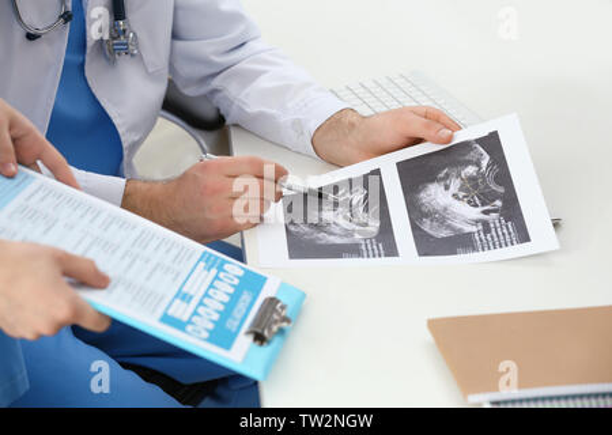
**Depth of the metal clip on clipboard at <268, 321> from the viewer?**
773 millimeters

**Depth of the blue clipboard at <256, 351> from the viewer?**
761 millimeters

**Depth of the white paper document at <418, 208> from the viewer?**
907 millimeters

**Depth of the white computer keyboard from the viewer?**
1079 millimeters

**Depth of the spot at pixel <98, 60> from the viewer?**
1048 millimeters

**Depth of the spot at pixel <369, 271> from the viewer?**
868 millimeters

